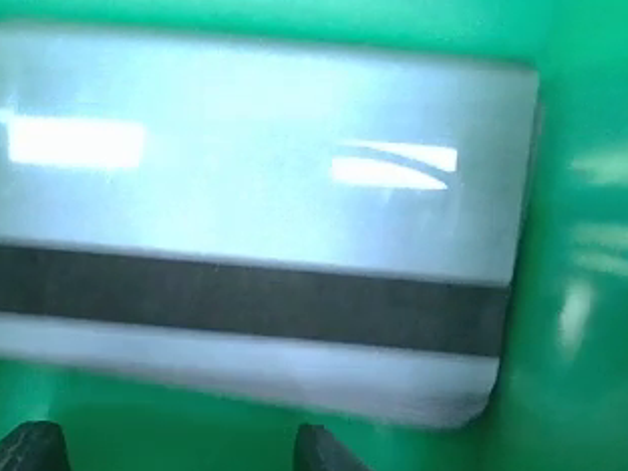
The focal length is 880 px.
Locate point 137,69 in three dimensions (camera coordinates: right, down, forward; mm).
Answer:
(-27, -25, 135)

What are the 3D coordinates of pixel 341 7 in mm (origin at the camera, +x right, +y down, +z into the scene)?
(3, -29, 118)

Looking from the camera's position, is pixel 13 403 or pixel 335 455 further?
pixel 13 403

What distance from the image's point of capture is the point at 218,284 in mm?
140

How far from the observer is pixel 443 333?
0.471 feet

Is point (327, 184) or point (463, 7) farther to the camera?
point (327, 184)

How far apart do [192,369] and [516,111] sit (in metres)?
0.065

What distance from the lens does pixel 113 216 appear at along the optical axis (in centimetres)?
13.8

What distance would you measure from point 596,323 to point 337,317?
3.9 centimetres

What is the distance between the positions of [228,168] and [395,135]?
0.026 m

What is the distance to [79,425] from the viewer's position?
0.147 meters

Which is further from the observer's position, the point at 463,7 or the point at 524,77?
the point at 524,77

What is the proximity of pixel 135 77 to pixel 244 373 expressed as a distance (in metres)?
0.050

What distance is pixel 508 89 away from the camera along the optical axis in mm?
140

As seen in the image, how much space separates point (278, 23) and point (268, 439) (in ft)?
0.227

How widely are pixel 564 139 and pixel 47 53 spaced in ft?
0.258

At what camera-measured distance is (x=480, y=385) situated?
14.5cm

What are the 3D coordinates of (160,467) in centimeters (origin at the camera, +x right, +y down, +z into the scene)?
(-2.7, 4.1, 14.9)

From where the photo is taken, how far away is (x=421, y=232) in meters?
0.142

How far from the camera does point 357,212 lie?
0.460 ft

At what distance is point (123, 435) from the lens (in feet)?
0.485
